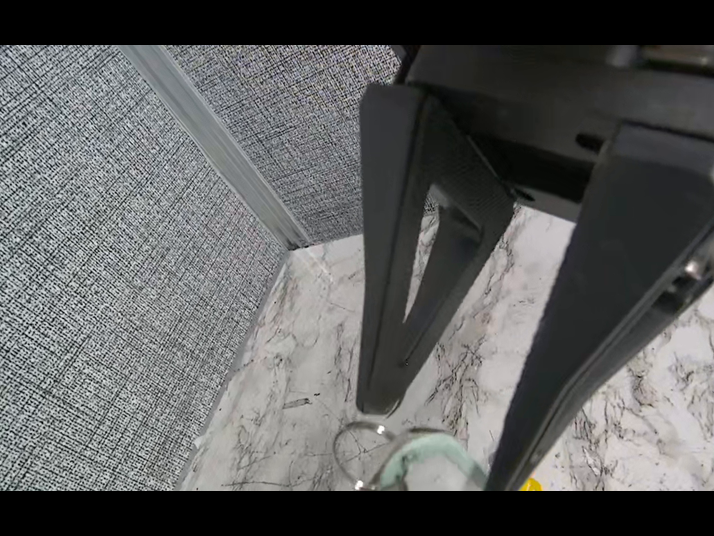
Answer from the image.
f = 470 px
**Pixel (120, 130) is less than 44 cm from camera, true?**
no

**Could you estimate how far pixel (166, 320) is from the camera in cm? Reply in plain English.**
It's about 69.1 cm away.

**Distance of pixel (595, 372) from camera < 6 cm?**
no

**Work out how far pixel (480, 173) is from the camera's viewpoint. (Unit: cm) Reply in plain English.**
Somewhere near 13.4 cm.

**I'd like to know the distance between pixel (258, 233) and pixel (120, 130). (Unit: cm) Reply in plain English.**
Roughly 26.0 cm.

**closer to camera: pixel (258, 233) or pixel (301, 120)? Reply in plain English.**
Pretty sure it's pixel (301, 120).

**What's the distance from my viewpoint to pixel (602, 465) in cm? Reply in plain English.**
I'd say 35.4 cm.

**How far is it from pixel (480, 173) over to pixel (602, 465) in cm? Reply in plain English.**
They're about 32.6 cm apart.

